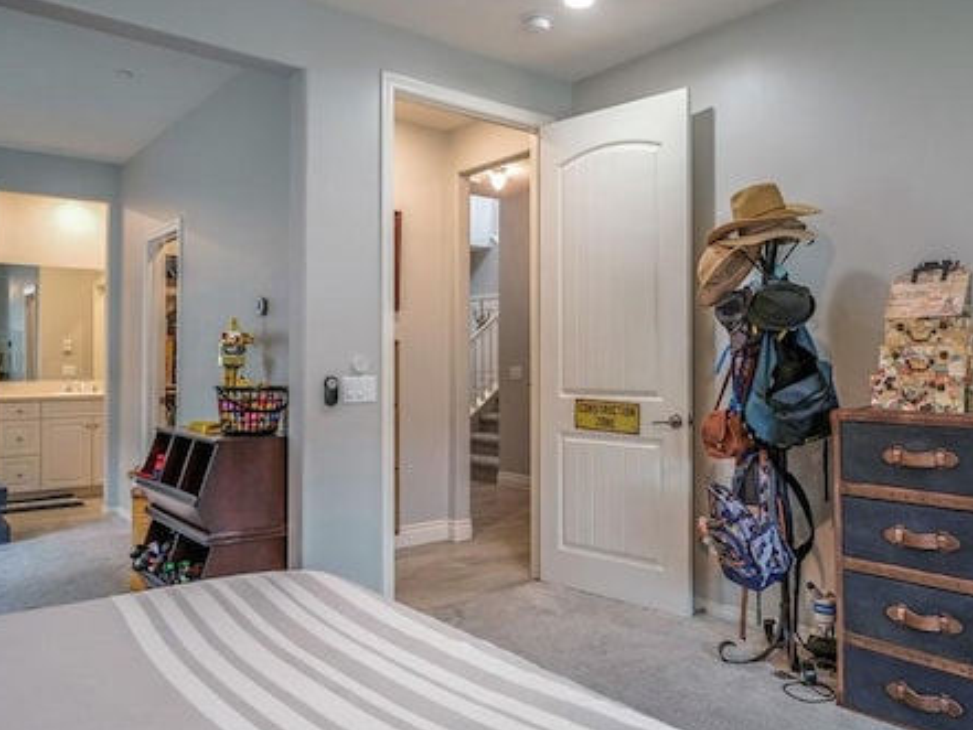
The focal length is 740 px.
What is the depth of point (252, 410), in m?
3.12
